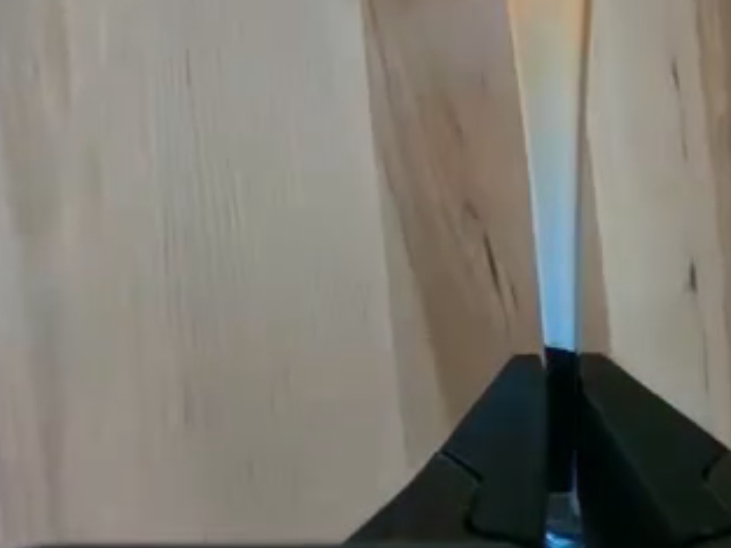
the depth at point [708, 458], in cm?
Maybe 6.9 centimetres.
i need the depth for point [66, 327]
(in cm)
It's about 15.7 centimetres away.
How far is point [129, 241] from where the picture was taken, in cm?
About 15.6 centimetres from the camera.
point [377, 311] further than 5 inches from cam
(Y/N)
Y.
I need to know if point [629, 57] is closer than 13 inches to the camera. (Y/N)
Y.
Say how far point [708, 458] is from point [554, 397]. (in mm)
Around 22 millimetres.
